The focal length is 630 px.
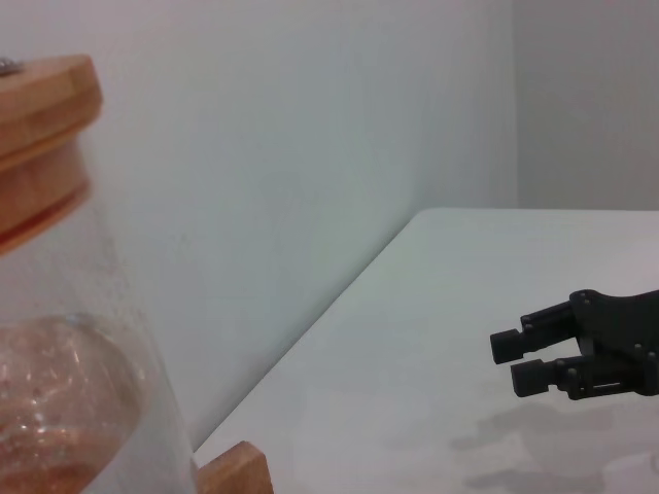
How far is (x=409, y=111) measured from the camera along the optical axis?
777 mm

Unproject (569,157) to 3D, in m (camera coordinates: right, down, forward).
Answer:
(0.430, -0.160, 1.098)

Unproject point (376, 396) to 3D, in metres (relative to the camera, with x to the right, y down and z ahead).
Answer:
(0.044, 0.121, 0.515)

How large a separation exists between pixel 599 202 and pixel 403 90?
53.4 centimetres

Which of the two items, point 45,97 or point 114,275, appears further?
point 114,275

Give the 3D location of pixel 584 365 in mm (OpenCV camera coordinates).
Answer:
(167, 74, 405)

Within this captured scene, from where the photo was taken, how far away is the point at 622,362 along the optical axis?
0.394 metres

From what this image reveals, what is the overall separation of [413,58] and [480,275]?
0.286 meters

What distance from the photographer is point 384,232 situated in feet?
2.464

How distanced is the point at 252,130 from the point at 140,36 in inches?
5.12

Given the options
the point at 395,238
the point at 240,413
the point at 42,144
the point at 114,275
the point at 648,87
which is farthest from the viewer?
the point at 648,87

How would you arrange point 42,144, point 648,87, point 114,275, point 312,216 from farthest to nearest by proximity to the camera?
point 648,87
point 312,216
point 114,275
point 42,144

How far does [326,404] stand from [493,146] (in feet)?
2.231

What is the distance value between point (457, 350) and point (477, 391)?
0.060 metres

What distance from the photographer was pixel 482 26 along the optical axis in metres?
0.957

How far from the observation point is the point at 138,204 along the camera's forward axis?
43.1 centimetres

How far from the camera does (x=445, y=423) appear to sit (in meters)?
0.473

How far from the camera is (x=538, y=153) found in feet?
3.679

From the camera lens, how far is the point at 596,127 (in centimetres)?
105.5

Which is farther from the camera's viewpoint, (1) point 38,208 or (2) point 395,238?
(2) point 395,238

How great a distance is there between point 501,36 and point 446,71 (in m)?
0.247

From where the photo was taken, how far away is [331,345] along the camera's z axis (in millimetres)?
595

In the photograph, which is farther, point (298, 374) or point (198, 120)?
point (298, 374)
